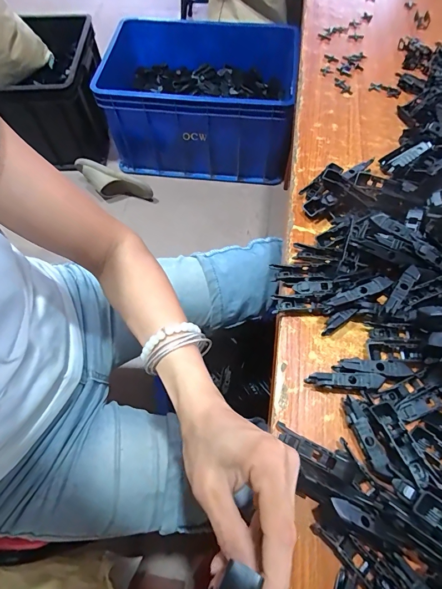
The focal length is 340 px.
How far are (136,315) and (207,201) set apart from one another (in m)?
0.875

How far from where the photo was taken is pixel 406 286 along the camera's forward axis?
1.048 ft

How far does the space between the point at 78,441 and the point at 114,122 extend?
0.953 metres

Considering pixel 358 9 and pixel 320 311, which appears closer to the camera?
pixel 320 311

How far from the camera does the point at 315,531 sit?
26.3 centimetres

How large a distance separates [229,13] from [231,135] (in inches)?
18.48

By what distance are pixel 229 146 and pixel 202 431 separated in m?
1.011

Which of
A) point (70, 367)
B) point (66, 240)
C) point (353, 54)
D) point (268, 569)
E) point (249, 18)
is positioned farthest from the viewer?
point (249, 18)

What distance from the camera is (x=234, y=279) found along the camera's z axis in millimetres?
543

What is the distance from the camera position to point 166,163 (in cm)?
114.2

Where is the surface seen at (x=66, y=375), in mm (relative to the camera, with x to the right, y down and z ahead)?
(-168, 88, 365)

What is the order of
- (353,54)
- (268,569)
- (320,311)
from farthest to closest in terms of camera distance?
(353,54) → (320,311) → (268,569)

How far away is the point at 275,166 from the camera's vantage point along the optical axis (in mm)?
1111

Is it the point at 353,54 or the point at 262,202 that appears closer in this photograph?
the point at 353,54

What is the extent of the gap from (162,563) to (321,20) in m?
1.106

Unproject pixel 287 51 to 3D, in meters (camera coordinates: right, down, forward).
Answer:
(0.213, -0.772, 1.066)

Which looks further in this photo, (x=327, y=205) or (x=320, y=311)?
(x=327, y=205)

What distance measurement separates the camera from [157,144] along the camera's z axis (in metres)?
1.092

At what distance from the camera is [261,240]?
59.9 centimetres

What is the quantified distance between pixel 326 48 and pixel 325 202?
340mm

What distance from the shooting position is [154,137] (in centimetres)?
106.6

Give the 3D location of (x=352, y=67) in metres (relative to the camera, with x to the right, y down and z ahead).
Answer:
(0.204, -0.351, 0.519)

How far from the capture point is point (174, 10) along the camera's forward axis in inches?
66.96
